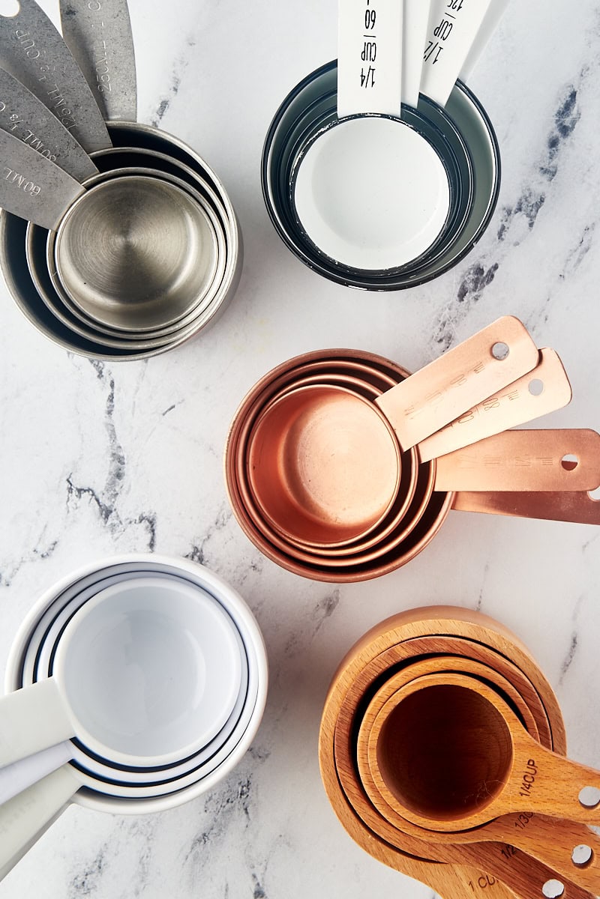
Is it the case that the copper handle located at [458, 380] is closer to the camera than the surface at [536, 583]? Yes
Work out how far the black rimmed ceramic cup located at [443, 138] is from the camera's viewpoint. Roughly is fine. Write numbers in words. Fifteen inches
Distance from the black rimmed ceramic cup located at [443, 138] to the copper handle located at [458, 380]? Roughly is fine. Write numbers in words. Four inches
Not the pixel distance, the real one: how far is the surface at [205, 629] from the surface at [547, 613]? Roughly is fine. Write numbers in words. Six inches
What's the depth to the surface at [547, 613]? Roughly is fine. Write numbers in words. Sixteen inches
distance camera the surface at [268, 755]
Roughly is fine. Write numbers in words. Sixteen inches
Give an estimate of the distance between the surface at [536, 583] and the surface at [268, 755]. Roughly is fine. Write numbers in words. Five inches
